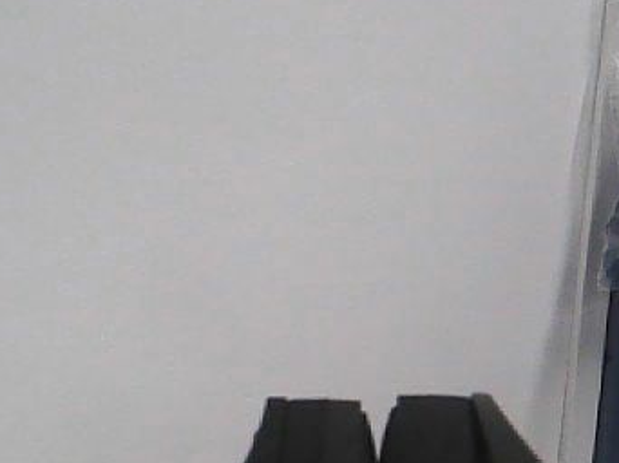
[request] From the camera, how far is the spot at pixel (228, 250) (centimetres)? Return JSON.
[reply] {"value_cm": 70.7}
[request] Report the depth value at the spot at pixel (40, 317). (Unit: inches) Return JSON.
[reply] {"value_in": 28.0}
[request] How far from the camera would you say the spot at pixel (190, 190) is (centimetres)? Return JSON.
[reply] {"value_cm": 69.5}
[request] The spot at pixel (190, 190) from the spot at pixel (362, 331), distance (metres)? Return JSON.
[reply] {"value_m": 0.179}
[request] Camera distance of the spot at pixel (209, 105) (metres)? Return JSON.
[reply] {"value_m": 0.682}
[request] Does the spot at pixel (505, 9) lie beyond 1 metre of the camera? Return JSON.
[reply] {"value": false}
